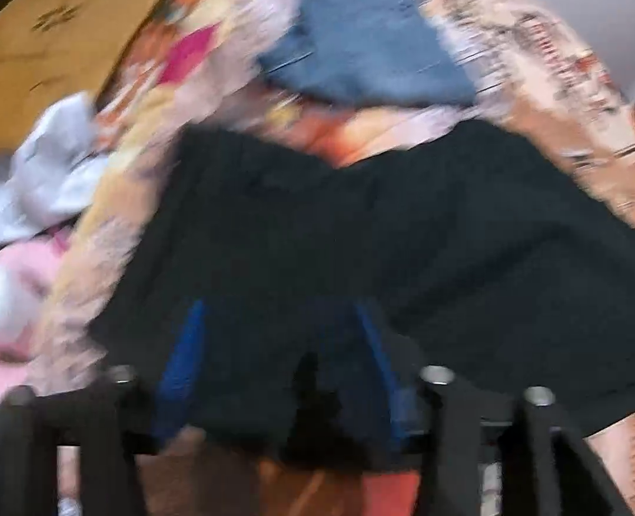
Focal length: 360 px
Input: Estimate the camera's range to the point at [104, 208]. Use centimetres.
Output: 19.2 centimetres
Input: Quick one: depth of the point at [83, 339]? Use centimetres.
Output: 16.3 centimetres
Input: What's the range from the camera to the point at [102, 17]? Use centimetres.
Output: 38.1 centimetres
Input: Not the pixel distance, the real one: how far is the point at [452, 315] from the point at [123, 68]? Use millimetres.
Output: 489 millimetres
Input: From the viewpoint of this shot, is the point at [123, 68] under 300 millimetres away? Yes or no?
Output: No
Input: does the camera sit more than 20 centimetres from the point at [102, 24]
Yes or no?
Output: Yes
